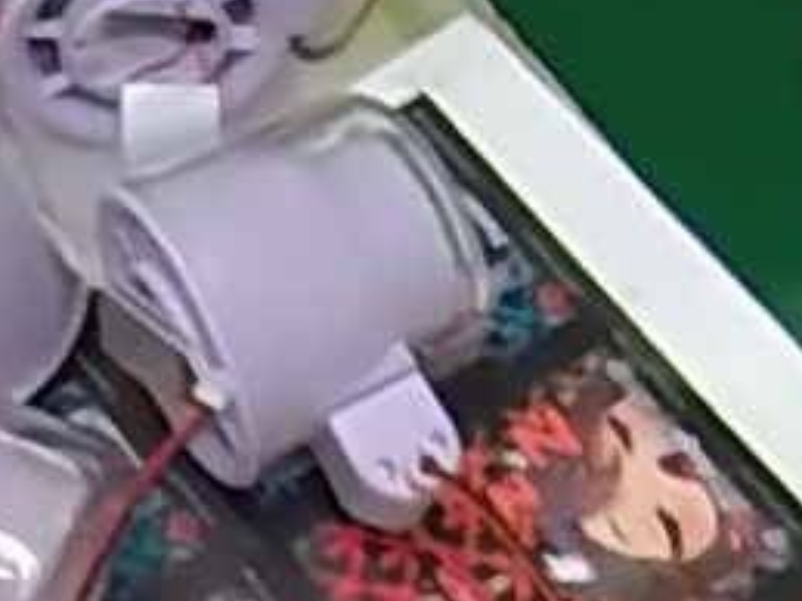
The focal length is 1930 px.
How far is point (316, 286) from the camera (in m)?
0.335
